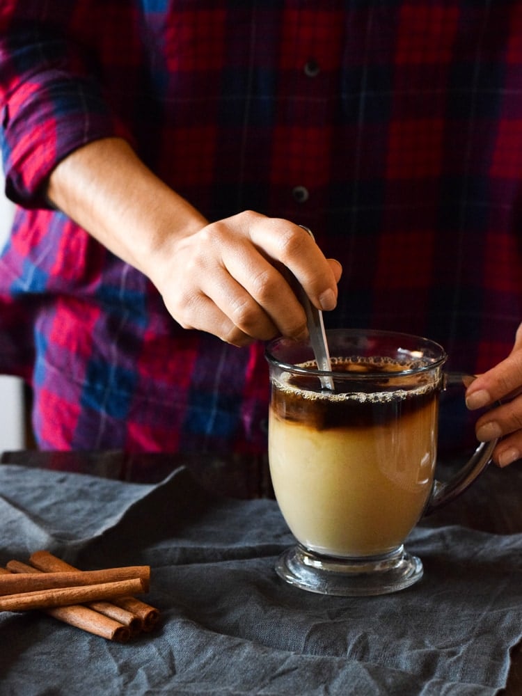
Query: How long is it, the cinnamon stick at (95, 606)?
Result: 0.071 meters
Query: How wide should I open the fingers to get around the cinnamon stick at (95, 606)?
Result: 0.014 meters
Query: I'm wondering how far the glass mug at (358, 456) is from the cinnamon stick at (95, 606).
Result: 0.148 meters
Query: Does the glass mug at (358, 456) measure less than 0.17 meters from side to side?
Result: yes
